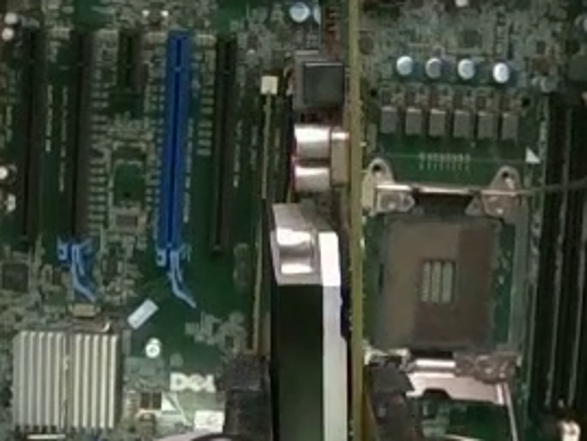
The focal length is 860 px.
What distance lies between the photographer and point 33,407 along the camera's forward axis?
376mm

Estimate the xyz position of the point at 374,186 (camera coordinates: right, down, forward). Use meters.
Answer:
(0.034, -0.015, 0.371)

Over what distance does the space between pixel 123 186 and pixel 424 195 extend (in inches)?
5.09

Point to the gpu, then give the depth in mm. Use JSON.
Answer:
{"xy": [308, 308], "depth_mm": 135}

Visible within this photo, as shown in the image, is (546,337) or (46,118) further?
(546,337)

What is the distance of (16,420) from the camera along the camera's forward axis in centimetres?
37.6

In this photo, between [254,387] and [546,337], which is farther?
[546,337]

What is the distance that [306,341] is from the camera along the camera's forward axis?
0.135 m

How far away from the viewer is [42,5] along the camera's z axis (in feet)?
1.163

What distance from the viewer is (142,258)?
372 mm

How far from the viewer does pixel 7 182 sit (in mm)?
362

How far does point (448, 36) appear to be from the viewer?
0.365m

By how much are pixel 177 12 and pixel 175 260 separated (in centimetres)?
10.5

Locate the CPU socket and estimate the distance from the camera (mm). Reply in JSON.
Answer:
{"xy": [441, 276], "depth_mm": 379}

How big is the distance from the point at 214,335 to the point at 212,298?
0.054ft

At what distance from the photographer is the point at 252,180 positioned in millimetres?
370

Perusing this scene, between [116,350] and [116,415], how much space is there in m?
0.029

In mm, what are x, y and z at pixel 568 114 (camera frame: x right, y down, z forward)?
(118, -46, 369)

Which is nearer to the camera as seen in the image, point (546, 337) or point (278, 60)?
point (278, 60)
